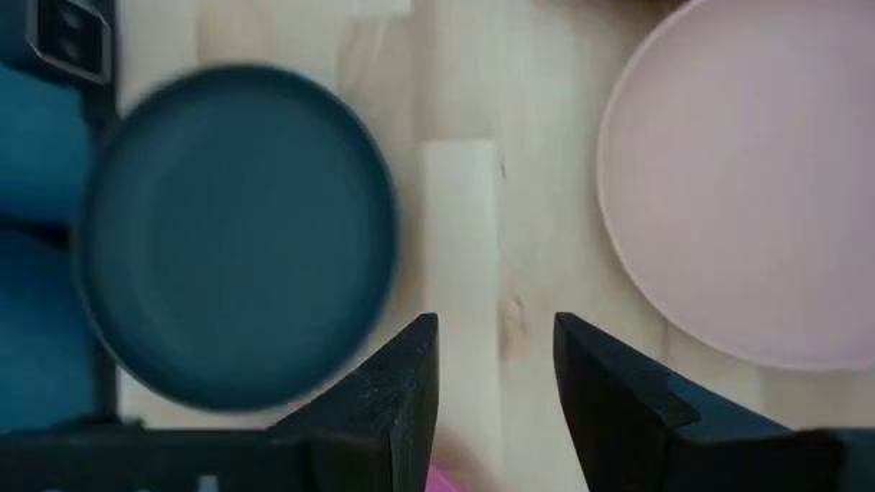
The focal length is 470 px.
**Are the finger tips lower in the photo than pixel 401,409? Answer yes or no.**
No.

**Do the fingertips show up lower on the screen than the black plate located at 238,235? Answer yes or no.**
Yes.

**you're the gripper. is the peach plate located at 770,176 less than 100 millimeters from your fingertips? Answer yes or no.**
no

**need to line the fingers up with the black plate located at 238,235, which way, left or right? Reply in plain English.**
The black plate located at 238,235 lies to the gripper's left.

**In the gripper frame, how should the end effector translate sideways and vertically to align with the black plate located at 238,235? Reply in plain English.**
The in-plane displacement from the gripper axis to the black plate located at 238,235 amounts to 14 centimeters left and 3 centimeters down.

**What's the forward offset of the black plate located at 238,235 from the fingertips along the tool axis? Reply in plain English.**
The fingertips would draw level with the black plate located at 238,235 after a forward move of 17 centimeters.

